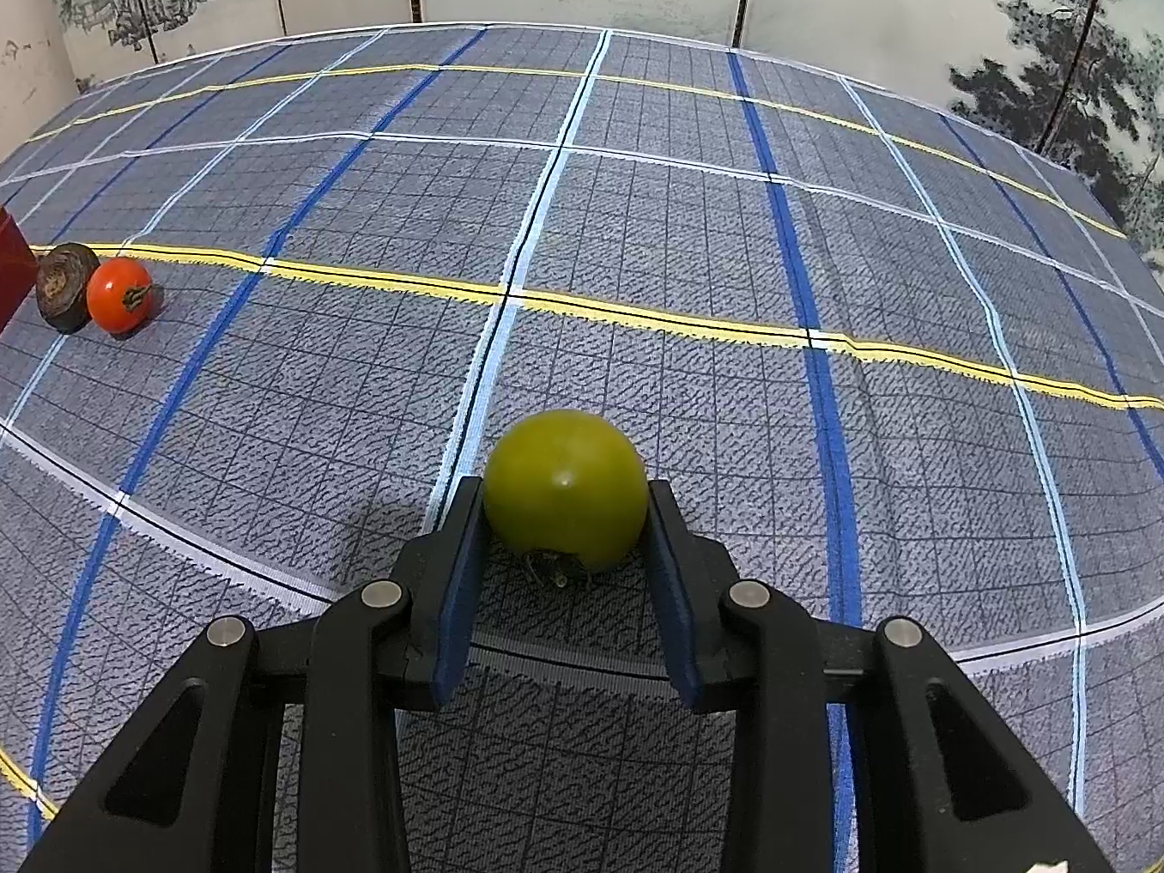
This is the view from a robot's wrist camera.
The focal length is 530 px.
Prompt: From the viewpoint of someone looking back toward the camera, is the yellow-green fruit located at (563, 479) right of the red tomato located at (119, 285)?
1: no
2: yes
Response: 1

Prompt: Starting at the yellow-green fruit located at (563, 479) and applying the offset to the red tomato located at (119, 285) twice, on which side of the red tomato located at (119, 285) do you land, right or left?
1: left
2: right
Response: 1

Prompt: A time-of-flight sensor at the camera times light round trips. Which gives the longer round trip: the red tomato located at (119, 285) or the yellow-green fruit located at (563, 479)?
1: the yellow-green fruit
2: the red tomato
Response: 2

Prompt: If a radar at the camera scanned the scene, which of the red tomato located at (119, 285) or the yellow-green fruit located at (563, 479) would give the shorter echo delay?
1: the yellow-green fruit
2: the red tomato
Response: 1

